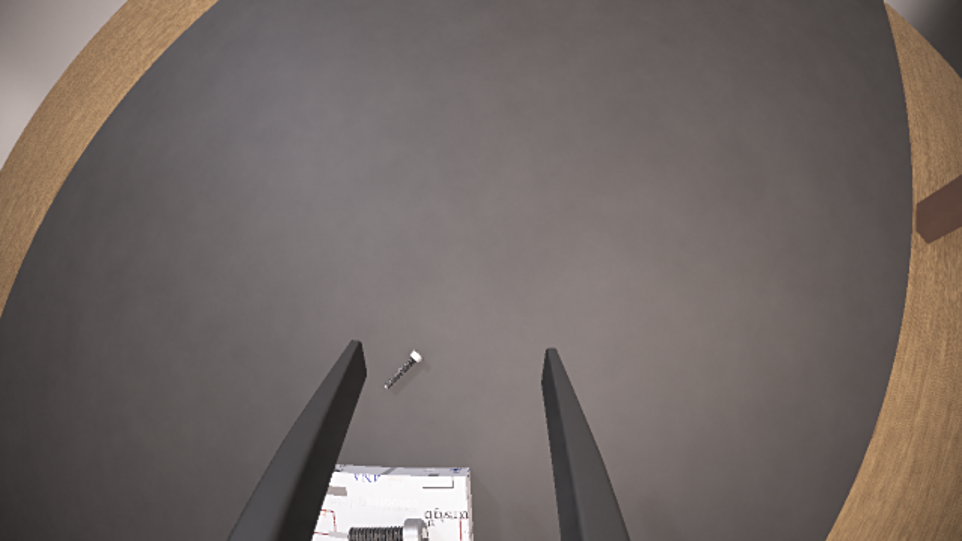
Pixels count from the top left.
- approach-axis distance from the fingertips to the bolt near (405, 368): 55 millimeters
- fingers to pixel (335, 244) forward along the gripper's axis: 111 millimeters
- fingertip-to-bolt near (391, 534) distance: 98 millimeters
- range to the box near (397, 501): 170 millimeters
- jaw tips to pixel (435, 17) forward along the gripper's axis: 254 millimeters
- fingers to pixel (582, 230) forward along the gripper's axis: 112 millimeters
- TCP lateral offset to the box: 31 millimeters left
- the bolt near (405, 368) left/right of gripper: left
